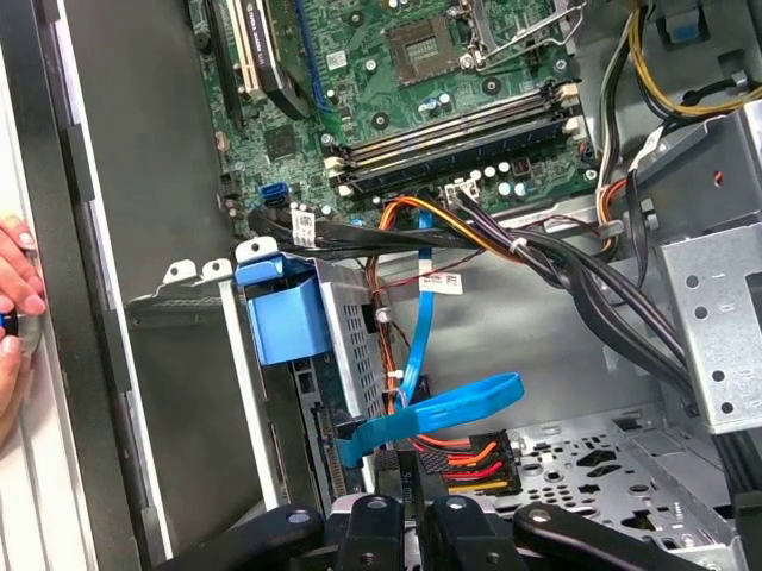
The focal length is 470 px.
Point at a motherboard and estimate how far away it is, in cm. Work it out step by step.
Position in the image: (350, 104)
Opposite edges: (213, 118), (576, 88)
Apparent size = √((576 - 213)² + (118 - 88)²) = 364 px
True size ≈ 24.6 cm
Distance = focal length × true size / apparent size = 470 × 24.6 / 364 = 31.8 cm
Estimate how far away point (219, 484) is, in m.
0.244
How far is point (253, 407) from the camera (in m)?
0.183
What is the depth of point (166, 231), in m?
0.248
